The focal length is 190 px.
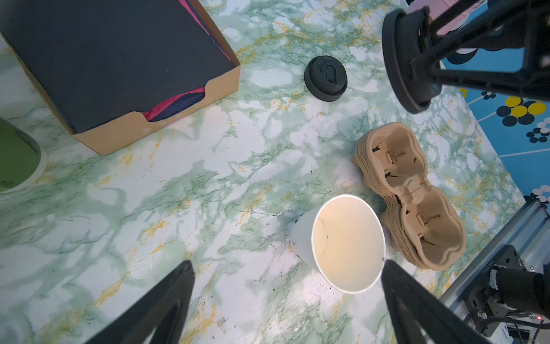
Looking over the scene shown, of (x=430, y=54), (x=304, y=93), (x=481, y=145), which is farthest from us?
(x=481, y=145)

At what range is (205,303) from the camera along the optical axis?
23.6 centimetres

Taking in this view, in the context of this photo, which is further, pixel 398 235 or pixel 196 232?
pixel 398 235

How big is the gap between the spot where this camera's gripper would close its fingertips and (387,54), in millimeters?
174

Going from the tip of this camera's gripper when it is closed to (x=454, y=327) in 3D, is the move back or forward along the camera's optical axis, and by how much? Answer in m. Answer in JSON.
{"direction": "back", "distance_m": 0.036}

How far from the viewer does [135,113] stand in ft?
0.725

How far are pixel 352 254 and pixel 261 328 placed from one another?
146mm

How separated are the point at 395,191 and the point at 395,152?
0.088 m

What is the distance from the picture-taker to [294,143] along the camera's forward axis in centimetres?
33.8

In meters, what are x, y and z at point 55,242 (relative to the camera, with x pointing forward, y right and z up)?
(0.209, -0.249, -0.082)

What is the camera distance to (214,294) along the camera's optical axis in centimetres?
24.1

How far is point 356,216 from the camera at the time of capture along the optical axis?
23.5 centimetres

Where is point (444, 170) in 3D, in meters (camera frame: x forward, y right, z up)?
(0.441, 0.366, -0.020)

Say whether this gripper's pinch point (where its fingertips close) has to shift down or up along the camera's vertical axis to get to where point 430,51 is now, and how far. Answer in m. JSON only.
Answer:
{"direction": "up", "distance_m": 0.128}

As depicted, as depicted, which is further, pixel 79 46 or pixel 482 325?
pixel 482 325

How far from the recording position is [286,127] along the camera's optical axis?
342mm

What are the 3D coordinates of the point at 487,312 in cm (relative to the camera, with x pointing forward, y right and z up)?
(34.9, 36.8, -25.7)

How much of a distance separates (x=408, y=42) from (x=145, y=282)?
0.349 m

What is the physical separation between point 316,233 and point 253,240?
0.320 feet

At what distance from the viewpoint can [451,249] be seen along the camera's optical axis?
0.286 m

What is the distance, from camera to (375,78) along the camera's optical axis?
0.457 metres

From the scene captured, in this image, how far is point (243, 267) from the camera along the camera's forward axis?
0.260 metres

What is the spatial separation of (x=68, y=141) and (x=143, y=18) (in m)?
0.179

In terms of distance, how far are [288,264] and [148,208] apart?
201mm

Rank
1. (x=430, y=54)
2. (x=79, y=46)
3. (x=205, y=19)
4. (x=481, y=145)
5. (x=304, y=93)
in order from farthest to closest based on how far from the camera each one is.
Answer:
1. (x=481, y=145)
2. (x=304, y=93)
3. (x=205, y=19)
4. (x=79, y=46)
5. (x=430, y=54)

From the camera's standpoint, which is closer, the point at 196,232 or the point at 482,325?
the point at 196,232

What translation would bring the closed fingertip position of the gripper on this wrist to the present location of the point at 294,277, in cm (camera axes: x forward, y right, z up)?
(18.0, 1.4, -10.5)
